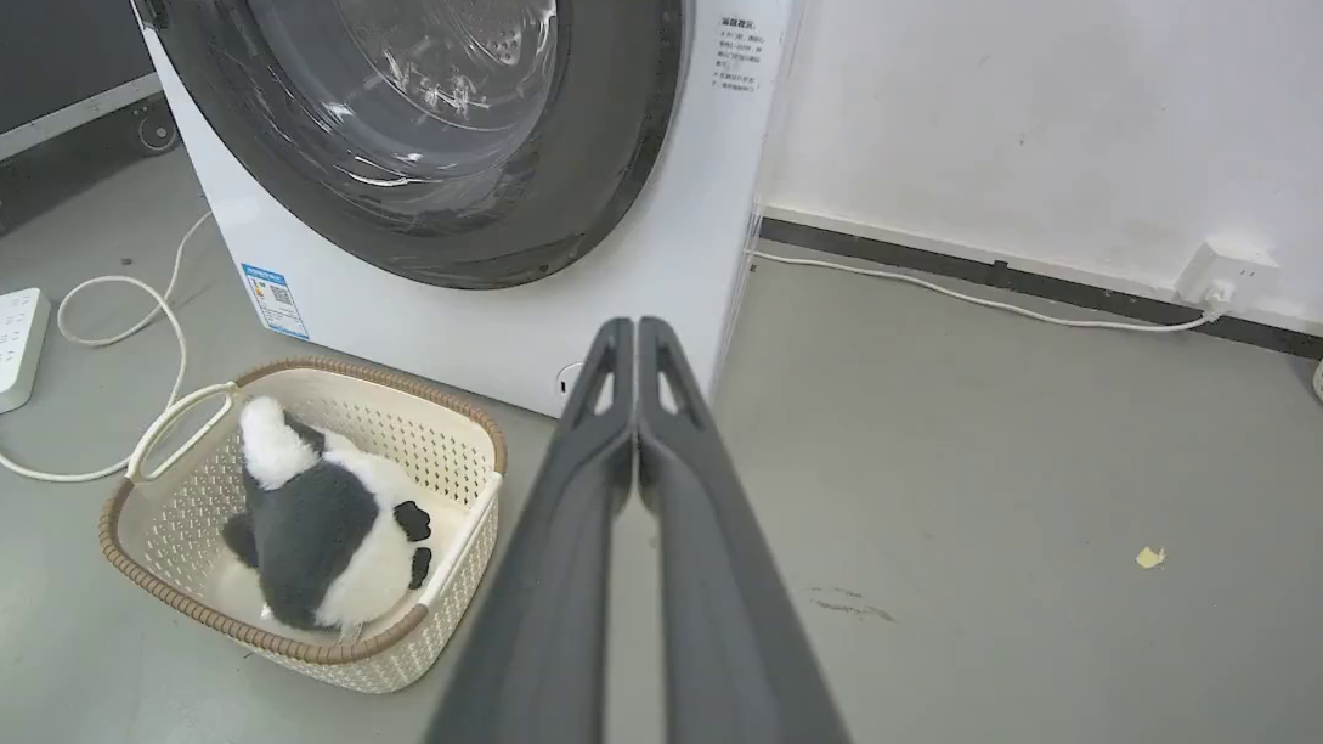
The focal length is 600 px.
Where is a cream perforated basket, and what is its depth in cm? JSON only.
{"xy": [400, 417], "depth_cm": 61.6}
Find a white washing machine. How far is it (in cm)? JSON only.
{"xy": [470, 46], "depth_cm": 51.8}
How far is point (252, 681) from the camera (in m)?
0.528
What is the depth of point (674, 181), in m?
0.485
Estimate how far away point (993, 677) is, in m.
0.563
